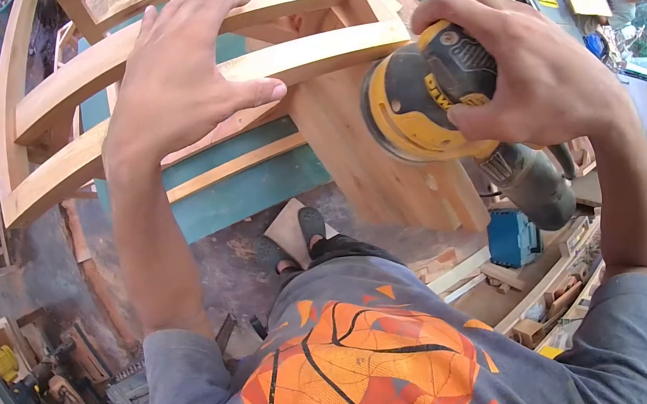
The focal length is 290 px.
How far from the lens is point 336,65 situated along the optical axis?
0.758 feet

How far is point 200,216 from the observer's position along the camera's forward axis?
2.010ft

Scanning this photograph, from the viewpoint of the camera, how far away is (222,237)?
57.44 inches

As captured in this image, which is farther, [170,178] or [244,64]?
[170,178]

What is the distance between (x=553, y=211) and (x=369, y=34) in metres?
0.258

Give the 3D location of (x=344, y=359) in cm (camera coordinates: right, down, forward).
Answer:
(1.4, 14.2, 23.3)

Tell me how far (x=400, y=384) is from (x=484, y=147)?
217 millimetres

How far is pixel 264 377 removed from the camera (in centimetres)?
22.6

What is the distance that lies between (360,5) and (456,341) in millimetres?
326

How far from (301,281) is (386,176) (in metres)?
0.261

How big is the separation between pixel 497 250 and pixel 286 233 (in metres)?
1.467

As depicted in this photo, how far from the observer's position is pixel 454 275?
1.794 m

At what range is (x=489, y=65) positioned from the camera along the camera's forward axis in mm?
143

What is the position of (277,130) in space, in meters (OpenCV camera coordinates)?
(-0.109, -0.164, 0.661)

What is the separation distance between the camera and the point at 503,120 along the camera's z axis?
5.53 inches

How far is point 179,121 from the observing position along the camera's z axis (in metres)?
0.154

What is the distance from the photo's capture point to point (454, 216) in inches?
13.07

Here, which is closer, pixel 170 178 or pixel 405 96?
pixel 405 96

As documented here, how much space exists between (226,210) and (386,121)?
48.6cm

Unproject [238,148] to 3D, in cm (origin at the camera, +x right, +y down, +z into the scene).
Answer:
(-20.2, -12.3, 65.2)
